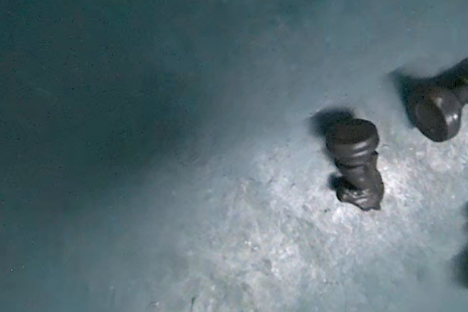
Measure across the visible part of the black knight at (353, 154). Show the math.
Actual span ≈ 2.9 cm
Opposite edges: (349, 117), (359, 207)
Span in pixels = √((359 - 349)² + (207 - 117)²) = 91 px
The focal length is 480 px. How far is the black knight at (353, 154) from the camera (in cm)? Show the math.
Depth = focal length · actual span / span in pixels = 480 · 2.9 / 91 = 15.3 cm
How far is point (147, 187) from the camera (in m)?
0.158
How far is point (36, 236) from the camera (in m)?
0.154
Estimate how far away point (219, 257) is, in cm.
16.4
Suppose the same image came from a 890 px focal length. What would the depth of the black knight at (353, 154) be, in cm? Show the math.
Depth = focal length · actual span / span in pixels = 890 · 2.9 / 91 = 28.4 cm
